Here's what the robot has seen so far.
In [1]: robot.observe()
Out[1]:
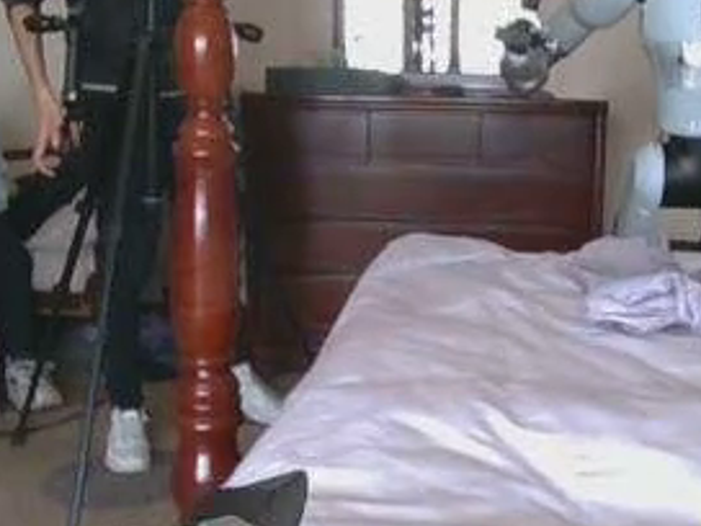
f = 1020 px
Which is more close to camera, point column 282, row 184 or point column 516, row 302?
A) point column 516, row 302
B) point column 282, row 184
A) point column 516, row 302
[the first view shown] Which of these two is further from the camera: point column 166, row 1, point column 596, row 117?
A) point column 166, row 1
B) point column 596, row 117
B) point column 596, row 117
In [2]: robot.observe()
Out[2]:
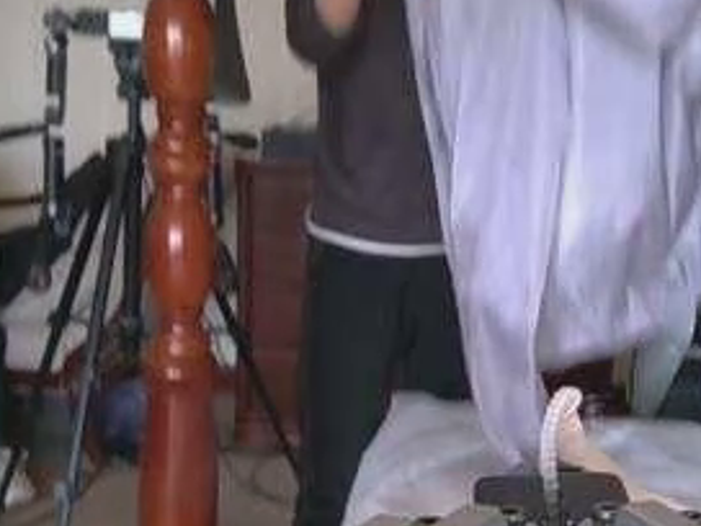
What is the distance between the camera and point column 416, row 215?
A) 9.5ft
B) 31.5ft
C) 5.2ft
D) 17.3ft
C) 5.2ft
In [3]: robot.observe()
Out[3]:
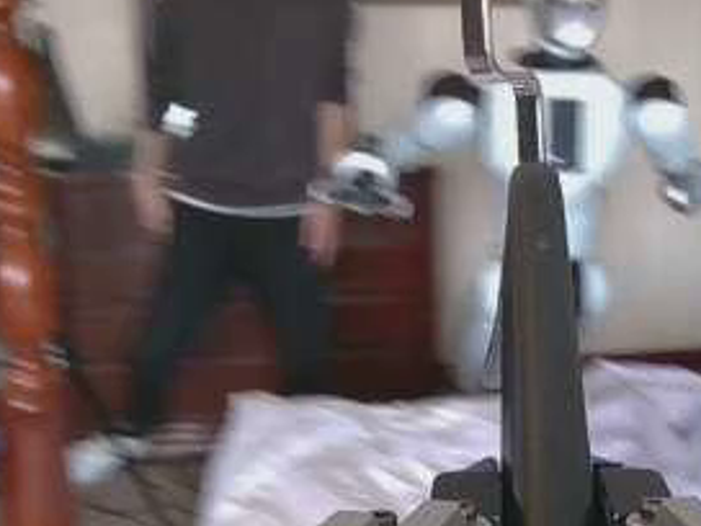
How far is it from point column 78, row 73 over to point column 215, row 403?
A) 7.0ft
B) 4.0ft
B) 4.0ft
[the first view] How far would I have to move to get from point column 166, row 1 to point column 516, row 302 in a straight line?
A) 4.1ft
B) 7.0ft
A) 4.1ft
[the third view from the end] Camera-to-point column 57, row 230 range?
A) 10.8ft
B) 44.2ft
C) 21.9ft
A) 10.8ft
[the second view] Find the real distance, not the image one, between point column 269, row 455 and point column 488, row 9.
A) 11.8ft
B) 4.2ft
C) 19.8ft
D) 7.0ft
D) 7.0ft
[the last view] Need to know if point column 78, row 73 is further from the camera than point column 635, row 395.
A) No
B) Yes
B) Yes
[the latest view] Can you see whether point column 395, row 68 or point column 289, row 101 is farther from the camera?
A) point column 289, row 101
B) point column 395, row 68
B) point column 395, row 68
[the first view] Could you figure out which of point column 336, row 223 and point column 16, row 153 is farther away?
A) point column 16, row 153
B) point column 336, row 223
A) point column 16, row 153
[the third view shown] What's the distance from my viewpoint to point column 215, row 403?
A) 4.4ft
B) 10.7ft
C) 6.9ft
B) 10.7ft
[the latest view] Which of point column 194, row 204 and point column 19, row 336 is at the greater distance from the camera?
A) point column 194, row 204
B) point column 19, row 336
A) point column 194, row 204
